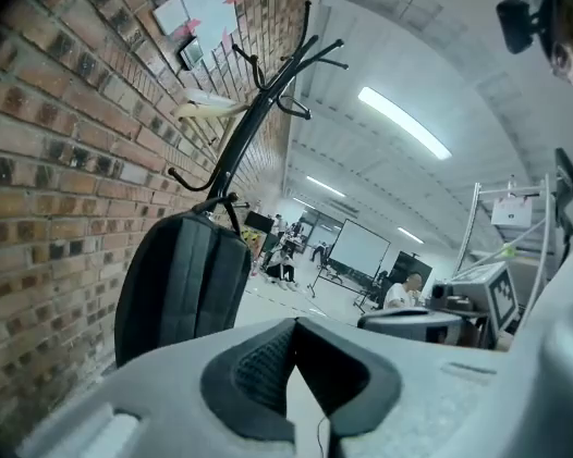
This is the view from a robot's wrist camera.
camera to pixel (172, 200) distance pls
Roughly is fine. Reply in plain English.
Approximately 0.7 meters.
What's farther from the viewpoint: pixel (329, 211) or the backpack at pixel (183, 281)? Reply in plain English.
I'd go with pixel (329, 211).
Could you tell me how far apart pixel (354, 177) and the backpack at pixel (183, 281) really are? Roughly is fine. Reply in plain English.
Around 4.2 meters, point to point.
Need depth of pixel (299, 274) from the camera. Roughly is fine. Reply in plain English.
Roughly 3.6 meters from the viewpoint.
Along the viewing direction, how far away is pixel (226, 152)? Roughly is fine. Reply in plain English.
Close to 0.4 meters.
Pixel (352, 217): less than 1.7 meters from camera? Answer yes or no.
No
